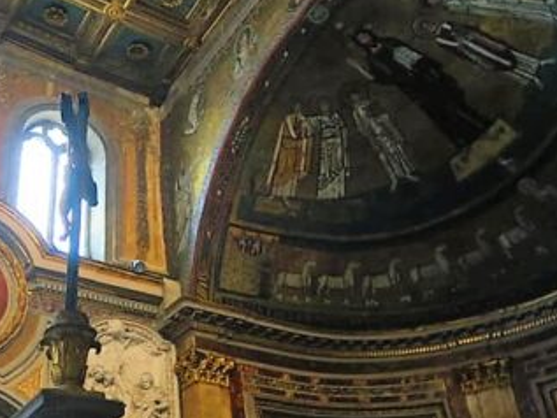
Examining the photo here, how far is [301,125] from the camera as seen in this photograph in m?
11.8

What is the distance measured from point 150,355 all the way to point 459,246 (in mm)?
5540

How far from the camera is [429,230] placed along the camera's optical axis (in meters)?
12.7

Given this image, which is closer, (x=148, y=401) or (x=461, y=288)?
(x=148, y=401)

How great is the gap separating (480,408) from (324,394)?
2.49 m

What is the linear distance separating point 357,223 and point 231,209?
229cm

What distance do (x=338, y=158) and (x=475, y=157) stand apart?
2.20 meters

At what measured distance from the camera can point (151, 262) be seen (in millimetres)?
11477

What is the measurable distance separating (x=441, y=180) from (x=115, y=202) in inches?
212

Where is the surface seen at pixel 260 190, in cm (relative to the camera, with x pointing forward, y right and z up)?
(1190, -29, 29)

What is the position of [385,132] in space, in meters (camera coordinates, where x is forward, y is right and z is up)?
(12.12, 1.72, 1.22)

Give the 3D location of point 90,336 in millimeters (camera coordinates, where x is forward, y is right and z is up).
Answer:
(5050, -1294, -877)

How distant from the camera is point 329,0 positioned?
10.5 meters

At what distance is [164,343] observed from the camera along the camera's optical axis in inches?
418

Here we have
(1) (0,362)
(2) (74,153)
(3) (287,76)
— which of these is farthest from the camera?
(3) (287,76)

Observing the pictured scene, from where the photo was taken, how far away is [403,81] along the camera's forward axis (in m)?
11.6

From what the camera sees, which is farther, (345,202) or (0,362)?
(345,202)

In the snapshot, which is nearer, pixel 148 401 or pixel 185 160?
pixel 148 401

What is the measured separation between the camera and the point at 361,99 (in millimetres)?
11784

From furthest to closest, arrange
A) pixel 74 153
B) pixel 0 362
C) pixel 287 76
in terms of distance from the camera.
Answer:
pixel 287 76 → pixel 0 362 → pixel 74 153

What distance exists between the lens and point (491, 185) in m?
12.3

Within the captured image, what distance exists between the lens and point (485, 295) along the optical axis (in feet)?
41.2

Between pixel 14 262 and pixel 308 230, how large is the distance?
4.79 meters
